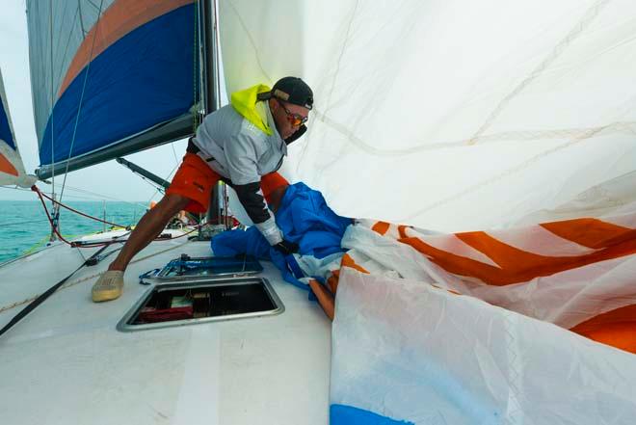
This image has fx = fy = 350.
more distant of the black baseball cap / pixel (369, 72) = The black baseball cap
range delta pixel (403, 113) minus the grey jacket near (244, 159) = -39cm
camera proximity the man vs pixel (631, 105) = Pixel (631, 105)
